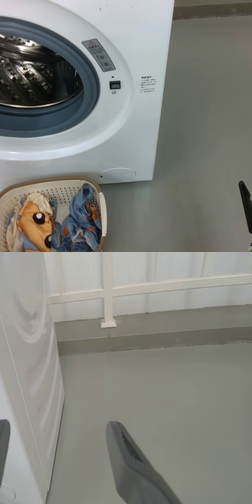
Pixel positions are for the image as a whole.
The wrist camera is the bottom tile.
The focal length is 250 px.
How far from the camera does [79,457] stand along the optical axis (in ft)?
2.095

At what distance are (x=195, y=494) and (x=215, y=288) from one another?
3.227 ft

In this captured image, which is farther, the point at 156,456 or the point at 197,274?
the point at 197,274

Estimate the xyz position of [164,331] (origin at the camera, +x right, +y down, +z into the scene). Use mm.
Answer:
(150, -195, 1141)

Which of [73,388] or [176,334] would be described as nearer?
[73,388]

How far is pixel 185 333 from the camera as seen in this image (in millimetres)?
1149

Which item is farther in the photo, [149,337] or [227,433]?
[149,337]

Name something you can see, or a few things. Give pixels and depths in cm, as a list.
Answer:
- rail [203, 279]: 115.2 cm

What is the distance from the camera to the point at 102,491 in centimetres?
56.1

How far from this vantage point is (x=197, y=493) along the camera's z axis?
1.904 ft

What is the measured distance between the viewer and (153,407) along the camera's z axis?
828mm

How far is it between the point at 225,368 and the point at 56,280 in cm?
75.7

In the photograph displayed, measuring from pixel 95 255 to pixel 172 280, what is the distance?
0.340 m

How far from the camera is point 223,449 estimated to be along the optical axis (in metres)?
0.693

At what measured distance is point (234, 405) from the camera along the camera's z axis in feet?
2.744

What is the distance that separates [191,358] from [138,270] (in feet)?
1.411

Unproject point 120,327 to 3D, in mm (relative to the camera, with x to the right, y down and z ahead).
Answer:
(-29, -235, 1195)

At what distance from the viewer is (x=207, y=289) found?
4.202 ft
